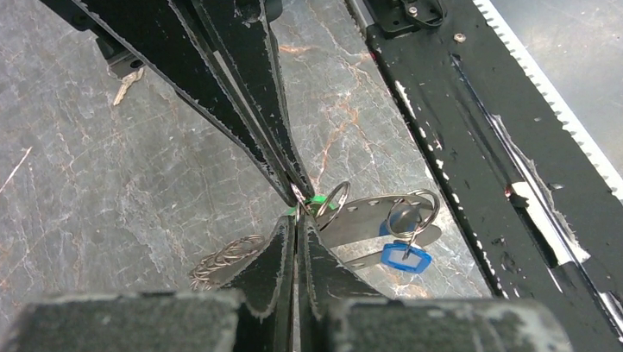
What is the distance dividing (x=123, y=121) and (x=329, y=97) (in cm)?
21.4

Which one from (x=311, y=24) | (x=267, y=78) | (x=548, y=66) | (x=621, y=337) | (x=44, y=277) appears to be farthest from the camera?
(x=311, y=24)

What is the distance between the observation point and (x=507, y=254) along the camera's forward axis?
287 mm

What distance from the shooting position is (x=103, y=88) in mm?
404

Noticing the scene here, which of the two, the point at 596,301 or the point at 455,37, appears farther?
the point at 455,37

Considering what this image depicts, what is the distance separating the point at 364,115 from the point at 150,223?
0.720 feet

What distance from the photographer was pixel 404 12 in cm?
38.7

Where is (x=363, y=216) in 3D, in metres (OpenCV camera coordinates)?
(0.021, 0.017, 0.155)

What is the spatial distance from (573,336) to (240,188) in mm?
276

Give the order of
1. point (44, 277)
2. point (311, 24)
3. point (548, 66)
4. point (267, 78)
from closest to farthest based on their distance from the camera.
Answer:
point (267, 78), point (44, 277), point (548, 66), point (311, 24)

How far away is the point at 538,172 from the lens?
12.10 inches

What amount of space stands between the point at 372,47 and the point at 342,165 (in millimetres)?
139

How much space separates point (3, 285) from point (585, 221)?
490mm

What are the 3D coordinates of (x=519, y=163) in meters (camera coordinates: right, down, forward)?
(0.172, -0.010, 0.314)

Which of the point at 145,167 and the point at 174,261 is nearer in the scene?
the point at 174,261

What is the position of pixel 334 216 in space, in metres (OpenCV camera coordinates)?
(0.009, 0.016, 0.150)

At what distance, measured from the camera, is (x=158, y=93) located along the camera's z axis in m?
0.392

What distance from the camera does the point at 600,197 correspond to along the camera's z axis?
0.294 m

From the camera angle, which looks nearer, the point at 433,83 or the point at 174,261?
the point at 174,261

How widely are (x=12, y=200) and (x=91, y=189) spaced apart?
8.4 centimetres

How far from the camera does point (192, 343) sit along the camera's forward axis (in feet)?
0.100

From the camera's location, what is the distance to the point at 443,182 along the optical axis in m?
0.317

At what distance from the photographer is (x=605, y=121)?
0.320 m
